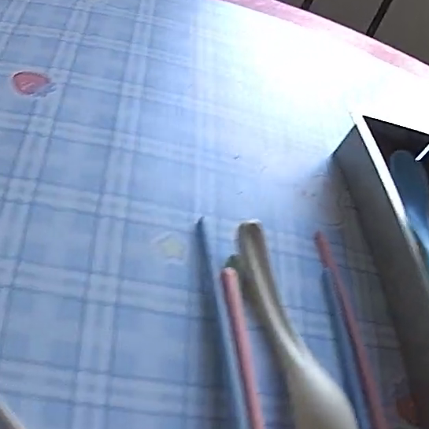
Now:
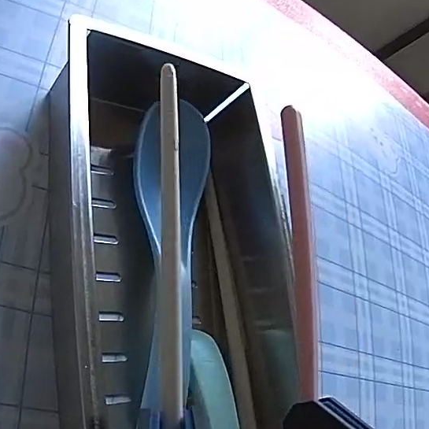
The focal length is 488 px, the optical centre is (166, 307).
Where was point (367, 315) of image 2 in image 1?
out of view
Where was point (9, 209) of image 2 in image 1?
[340, 219]
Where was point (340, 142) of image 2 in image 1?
out of view
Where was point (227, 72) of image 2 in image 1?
[426, 132]
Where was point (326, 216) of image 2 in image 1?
out of view
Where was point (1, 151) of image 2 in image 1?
[324, 188]
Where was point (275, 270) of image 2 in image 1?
out of view
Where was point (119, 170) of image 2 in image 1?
hidden
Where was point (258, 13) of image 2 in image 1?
[411, 84]
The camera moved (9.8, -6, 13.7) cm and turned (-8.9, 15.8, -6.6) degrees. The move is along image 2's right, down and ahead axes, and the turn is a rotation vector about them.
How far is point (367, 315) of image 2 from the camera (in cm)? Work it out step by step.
Match in image 1: out of view, so can't triangulate
Depth ≈ 28.5 cm
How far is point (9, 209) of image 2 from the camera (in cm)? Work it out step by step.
Match in image 1: (340, 219)
Lens distortion: too large to triangulate
Depth ≈ 17.6 cm
